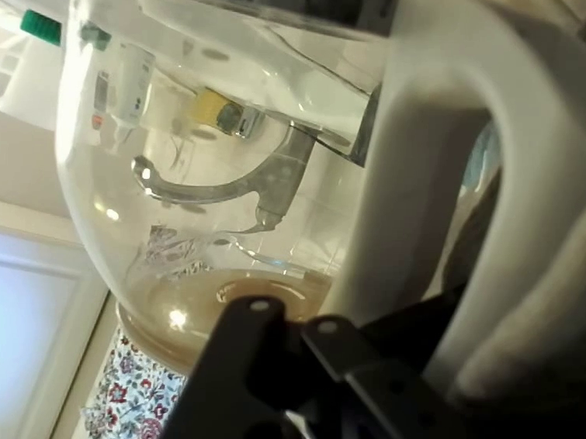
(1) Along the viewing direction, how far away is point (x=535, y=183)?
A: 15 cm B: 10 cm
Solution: B
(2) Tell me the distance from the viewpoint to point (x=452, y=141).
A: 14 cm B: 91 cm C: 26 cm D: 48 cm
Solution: A
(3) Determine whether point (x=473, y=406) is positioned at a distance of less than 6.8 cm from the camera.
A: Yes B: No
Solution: B
